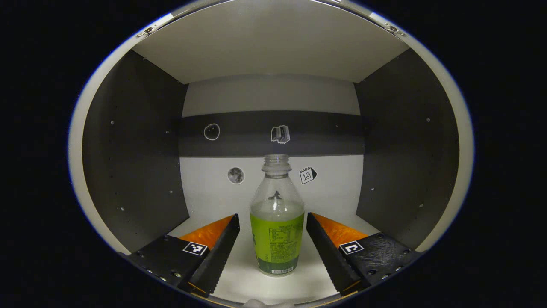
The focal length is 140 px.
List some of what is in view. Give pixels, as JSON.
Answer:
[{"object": "clear uncapped bottle", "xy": [277, 213]}, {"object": "white cabinet shelf", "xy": [239, 282]}]

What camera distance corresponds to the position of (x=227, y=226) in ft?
0.359
